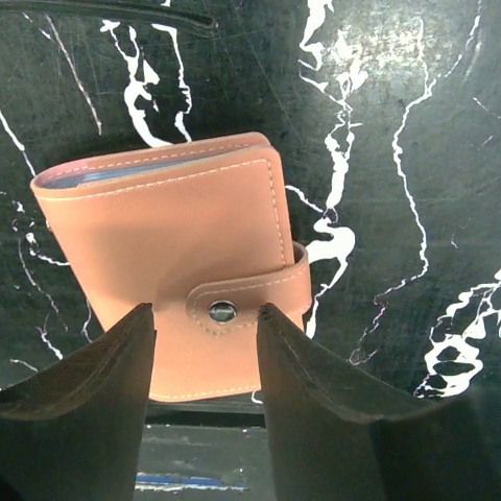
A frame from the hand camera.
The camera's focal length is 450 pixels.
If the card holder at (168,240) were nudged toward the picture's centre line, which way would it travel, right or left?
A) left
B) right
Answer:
B) right
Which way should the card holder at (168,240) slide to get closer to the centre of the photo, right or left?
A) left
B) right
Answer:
B) right
